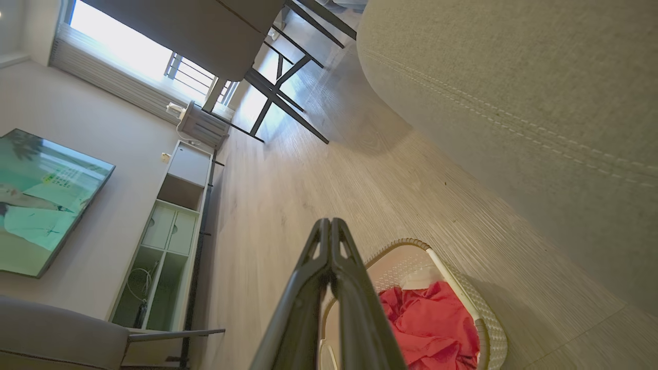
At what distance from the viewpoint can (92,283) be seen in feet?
5.051

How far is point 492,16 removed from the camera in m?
0.197

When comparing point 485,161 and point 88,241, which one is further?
point 88,241

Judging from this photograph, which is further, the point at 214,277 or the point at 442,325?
the point at 214,277

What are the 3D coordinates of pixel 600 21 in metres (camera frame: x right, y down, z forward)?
(0.158, -0.094, 0.136)

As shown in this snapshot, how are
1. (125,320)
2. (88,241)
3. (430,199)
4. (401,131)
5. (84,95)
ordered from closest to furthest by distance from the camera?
1. (430,199)
2. (401,131)
3. (125,320)
4. (88,241)
5. (84,95)

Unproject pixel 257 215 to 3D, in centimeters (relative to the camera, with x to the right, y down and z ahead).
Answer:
(-41.1, 19.0, 146.3)

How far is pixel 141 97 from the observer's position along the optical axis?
3.163 metres

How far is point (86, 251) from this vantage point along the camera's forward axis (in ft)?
5.422

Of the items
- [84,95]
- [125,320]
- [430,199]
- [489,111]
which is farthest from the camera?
[84,95]

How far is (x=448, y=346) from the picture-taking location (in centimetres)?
37.1

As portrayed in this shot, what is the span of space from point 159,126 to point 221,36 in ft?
9.924

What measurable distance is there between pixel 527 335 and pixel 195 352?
5.696ft

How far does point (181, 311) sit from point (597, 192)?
1.774 meters

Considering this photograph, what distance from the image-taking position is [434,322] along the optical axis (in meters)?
0.409

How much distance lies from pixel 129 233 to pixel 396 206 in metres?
2.152

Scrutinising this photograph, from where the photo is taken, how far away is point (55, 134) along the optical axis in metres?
2.207

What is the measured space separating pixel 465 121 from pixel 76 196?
2600 millimetres

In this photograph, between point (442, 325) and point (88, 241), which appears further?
point (88, 241)

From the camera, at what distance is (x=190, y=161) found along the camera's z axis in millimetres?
2430

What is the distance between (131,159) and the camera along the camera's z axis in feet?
8.239

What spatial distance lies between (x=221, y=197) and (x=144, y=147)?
1237mm

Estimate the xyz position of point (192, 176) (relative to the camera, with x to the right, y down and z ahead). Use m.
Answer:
(-1.241, -0.062, 2.297)
